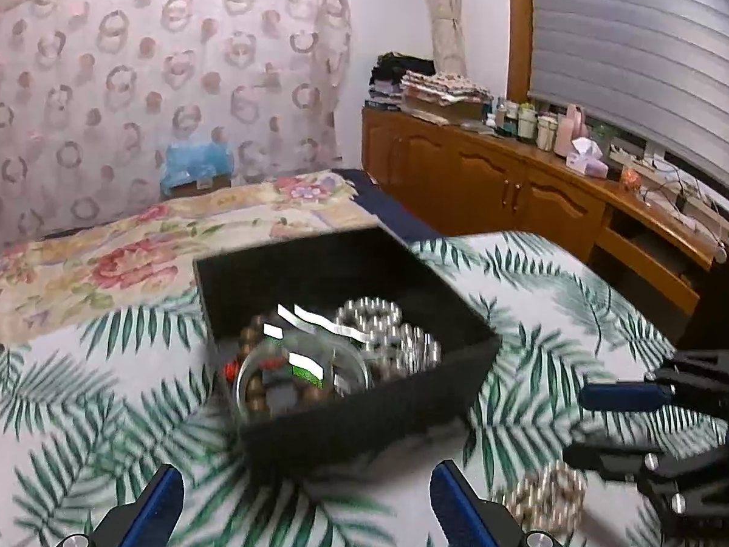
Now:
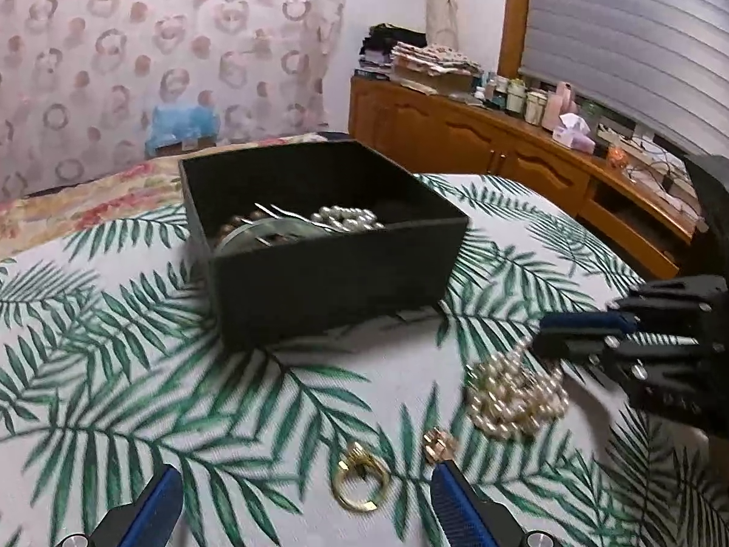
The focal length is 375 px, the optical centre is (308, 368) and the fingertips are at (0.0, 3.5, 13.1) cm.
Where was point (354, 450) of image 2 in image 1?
out of view
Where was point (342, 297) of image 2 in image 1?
[369, 423]
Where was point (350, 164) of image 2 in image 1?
[372, 256]
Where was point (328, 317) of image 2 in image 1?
[356, 448]
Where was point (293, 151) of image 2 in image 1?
[312, 242]
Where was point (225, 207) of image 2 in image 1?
[243, 297]
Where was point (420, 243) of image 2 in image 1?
[449, 372]
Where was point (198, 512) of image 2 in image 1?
out of view
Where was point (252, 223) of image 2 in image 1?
[273, 336]
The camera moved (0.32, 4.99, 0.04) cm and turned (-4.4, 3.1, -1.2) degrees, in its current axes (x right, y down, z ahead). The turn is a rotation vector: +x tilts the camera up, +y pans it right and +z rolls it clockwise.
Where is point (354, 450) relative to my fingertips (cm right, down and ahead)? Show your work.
Match in image 1: out of view, so can't triangulate
Estimated depth ≈ 14.5 cm
Right of the camera = (x - centre x) × depth / focal length = (354 - 308) × 14.5 / 375 = 1.8 cm
Down from the camera = (y - centre y) × depth / focal length = (450 - 368) × 14.5 / 375 = 3.2 cm
Offset = (right, down, depth) - fingertips = (1.8, 3.2, 14.5) - (0.0, 3.5, 13.1) = (1.8, -0.3, 1.4) cm
Between the fingers? maybe
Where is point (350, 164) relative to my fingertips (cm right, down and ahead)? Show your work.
Match in image 1: (372, 256)
Lens distortion: too large to triangulate
Estimated depth ≈ 24.0 cm
Right of the camera ≈ 3.0 cm
Down from the camera ≈ -14.7 cm
Offset = (right, down, depth) - fingertips = (3.0, -14.7, 24.0) - (0.0, 3.5, 13.1) = (3.0, -18.2, 10.9) cm
Between the fingers? no
